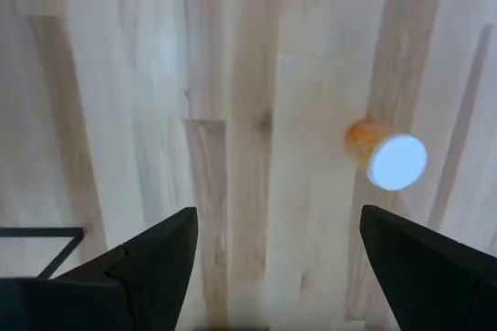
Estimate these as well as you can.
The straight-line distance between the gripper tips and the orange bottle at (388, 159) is 143 millimeters.
